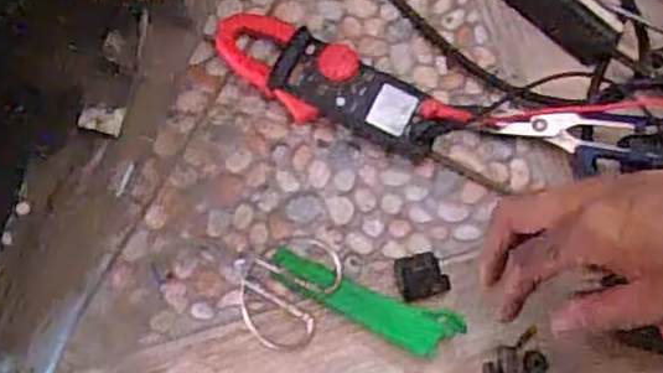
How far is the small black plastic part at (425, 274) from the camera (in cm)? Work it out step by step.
Edges: (397, 288), (448, 276)
Real size ≈ 3.7 cm
Size in pixels = √((448 − 397)² + (288 − 276)²) = 52 px
Focal length ≈ 790 px
Depth = focal length × real size ÷ size in pixels = 790 × 3.7 ÷ 52 = 56.2 cm
